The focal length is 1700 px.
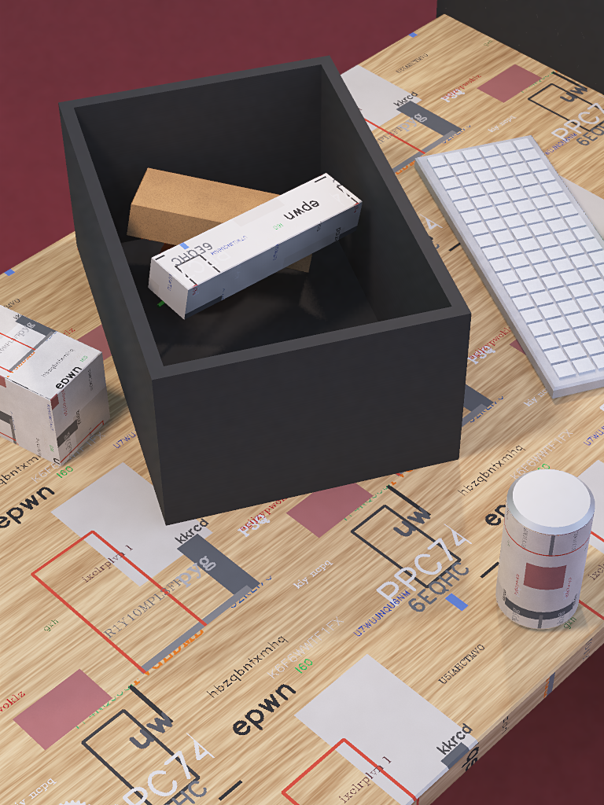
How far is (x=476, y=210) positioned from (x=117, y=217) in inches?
13.95

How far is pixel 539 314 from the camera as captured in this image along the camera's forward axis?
1.578m

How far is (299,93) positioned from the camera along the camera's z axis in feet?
5.283

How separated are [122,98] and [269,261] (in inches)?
8.94

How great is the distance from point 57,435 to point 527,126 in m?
0.664

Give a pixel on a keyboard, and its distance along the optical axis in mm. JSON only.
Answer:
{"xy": [528, 253], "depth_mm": 1635}

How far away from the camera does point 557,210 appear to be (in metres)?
1.685

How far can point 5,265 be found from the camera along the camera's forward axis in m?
2.768

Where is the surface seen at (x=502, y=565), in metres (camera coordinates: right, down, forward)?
(0.156, 0.126, 1.315)

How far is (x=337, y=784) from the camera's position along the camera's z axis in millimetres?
1240

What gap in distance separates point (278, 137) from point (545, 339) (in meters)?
0.327

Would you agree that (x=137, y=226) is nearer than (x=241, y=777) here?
No

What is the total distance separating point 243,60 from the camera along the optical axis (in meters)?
3.182

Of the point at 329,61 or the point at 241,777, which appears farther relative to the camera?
the point at 329,61

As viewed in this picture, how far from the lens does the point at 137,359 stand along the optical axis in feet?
4.476

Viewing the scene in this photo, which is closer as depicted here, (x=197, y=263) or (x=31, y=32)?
(x=197, y=263)

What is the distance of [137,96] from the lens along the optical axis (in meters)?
1.560

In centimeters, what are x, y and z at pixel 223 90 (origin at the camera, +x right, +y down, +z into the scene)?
(-7.3, -29.1, 158.3)
